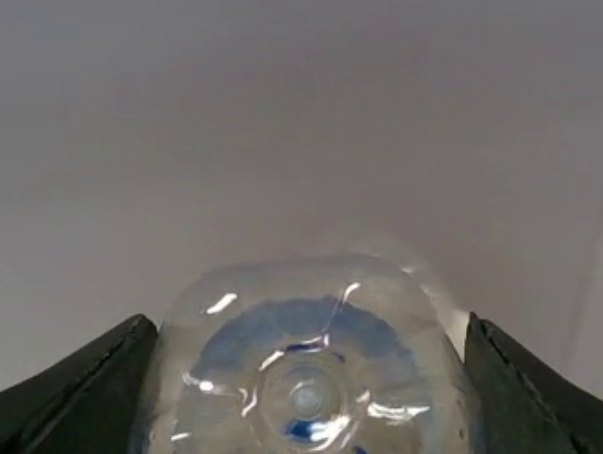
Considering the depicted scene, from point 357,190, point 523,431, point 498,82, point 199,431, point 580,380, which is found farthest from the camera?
point 580,380

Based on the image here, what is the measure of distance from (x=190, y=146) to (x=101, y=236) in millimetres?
73

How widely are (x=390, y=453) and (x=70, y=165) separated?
0.855ft

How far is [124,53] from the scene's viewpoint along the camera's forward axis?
1.028ft

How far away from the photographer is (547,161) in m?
0.378

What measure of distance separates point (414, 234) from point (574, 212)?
9.5 centimetres

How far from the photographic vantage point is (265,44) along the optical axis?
0.317m

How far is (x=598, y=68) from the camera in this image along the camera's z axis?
1.128 ft

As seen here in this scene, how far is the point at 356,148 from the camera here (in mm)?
358

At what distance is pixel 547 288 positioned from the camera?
446 millimetres

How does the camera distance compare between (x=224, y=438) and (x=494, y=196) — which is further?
(x=494, y=196)

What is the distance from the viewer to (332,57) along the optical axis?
324 millimetres

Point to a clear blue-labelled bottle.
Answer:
(303, 431)

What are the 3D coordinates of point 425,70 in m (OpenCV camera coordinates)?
(0.058, -0.073, 0.334)

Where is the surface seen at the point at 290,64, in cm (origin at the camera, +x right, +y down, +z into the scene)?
(-0.4, -7.2, 32.4)

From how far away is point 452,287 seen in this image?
1.422 ft

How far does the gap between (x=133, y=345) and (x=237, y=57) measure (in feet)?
0.695

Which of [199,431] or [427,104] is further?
[427,104]
